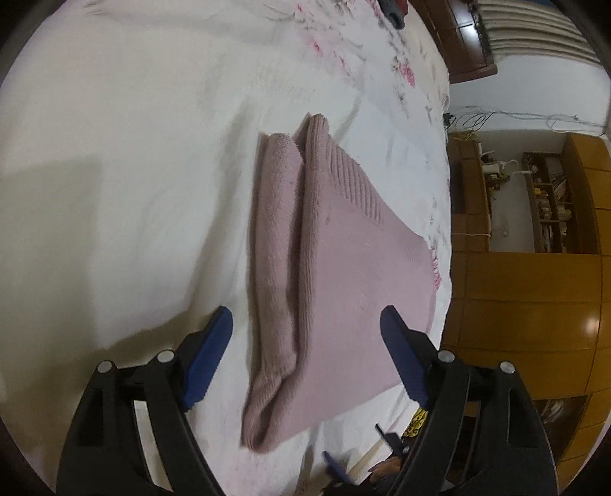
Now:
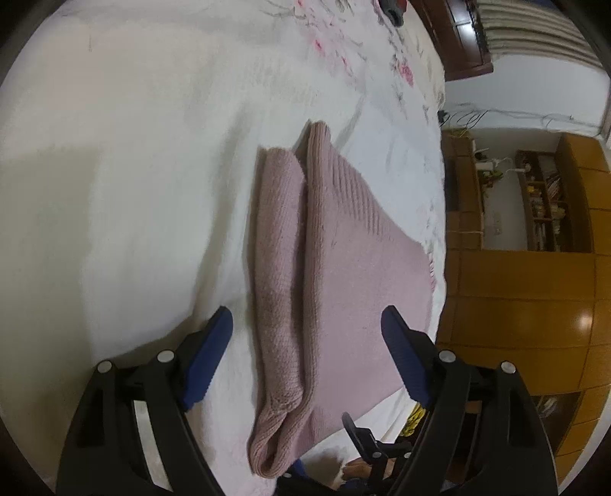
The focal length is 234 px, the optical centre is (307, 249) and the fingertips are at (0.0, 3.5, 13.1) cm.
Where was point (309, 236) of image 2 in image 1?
[305, 210]
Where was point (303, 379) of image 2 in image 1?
[297, 344]
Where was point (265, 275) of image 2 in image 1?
[264, 241]
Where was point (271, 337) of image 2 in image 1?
[268, 299]
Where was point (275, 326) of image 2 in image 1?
[272, 289]
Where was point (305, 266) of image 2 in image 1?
[301, 235]
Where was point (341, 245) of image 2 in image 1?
[336, 220]
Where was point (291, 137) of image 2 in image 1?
[291, 127]
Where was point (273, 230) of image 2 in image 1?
[272, 201]
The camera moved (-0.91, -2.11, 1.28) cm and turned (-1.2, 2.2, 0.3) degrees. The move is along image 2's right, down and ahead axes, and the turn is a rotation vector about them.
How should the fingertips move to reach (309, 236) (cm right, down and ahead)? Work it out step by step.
Match in image 1: (305, 210)
Lens distortion: small
Without the rotation = (305, 210) rotated by (1.2, -2.2, -0.3) degrees = (296, 205)
Shift in y = 205 − 236 = -31 px
Pixels from centre = 205 − 249 = -44 px
Depth = (focal length × move down − pixels from centre × move ahead) ÷ shift = (234 × (-2.11) − (-44) × 1.28) ÷ (-31) = (-493.74 − (-56.32)) ÷ (-31) = -437.42 ÷ (-31) = 14.1 cm
Right of the camera = (x − centre x) × depth ÷ focal length = (309 − 307) × 14.1 ÷ 234 = 0.1 cm
Down from the camera = (y − centre y) × depth ÷ focal length = (236 − 249) × 14.1 ÷ 234 = -0.8 cm
Offset = (right, down, depth) − fingertips = (0.1, -0.8, 14.1) − (0.0, 3.5, 13.1) = (0.1, -4.3, 1.0) cm
Would closing now pinch that exact spot? no
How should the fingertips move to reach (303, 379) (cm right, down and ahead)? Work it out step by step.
Match in image 1: (297, 344)
Lens distortion: too large to triangulate
Depth by eye ≈ 13.5 cm
Right of the camera ≈ -0.3 cm
Down from the camera ≈ 8.4 cm
Offset = (right, down, depth) − fingertips = (-0.3, 8.4, 13.5) − (0.0, 3.5, 13.1) = (-0.3, 4.9, 0.4) cm
Would closing now pinch that exact spot? no
